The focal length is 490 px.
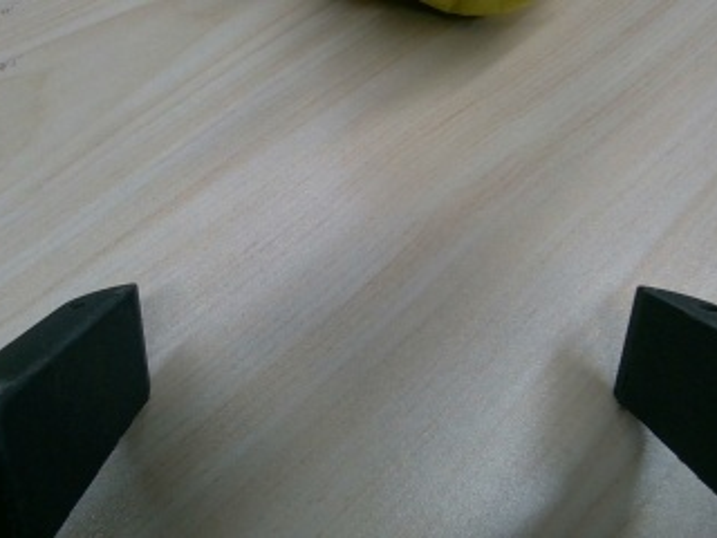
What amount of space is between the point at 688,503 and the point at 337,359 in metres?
0.07

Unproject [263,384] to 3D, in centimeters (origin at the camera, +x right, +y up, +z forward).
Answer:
(-2.0, -2.4, 9.9)

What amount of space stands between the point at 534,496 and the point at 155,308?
8.6cm

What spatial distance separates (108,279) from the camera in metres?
0.11

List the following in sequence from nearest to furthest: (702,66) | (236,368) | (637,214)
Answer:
1. (236,368)
2. (637,214)
3. (702,66)

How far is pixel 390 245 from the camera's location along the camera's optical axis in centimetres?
11.4

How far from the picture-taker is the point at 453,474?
93mm

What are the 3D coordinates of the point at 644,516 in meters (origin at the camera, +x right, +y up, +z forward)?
(0.053, -0.046, 0.092)

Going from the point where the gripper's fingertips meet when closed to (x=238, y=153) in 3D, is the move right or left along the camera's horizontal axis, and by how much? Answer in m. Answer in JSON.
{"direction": "left", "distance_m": 0.036}

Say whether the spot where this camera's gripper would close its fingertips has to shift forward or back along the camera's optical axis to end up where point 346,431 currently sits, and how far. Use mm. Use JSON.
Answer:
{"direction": "back", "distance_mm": 18}

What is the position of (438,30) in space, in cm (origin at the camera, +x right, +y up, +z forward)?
(2.4, 7.2, 14.8)

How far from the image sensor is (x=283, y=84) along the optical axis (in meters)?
0.14

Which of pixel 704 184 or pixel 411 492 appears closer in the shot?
pixel 411 492

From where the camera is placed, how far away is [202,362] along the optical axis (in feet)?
0.33

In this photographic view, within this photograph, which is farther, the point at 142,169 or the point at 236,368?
the point at 142,169

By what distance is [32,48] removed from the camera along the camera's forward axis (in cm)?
13.9

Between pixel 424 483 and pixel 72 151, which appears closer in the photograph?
pixel 424 483

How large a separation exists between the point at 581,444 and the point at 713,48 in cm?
12.9

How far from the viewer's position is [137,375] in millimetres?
81

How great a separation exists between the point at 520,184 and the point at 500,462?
66 millimetres

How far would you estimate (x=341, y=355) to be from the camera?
10.2 centimetres

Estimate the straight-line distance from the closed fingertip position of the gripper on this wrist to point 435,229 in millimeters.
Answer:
22

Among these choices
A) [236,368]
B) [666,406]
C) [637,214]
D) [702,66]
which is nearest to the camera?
[666,406]

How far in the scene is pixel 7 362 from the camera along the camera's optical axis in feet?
0.19

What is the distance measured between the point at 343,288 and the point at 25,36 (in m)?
0.13

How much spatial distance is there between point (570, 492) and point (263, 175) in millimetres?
96

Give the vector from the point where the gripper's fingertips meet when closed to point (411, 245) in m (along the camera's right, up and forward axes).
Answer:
(0.007, 0.013, 0.001)
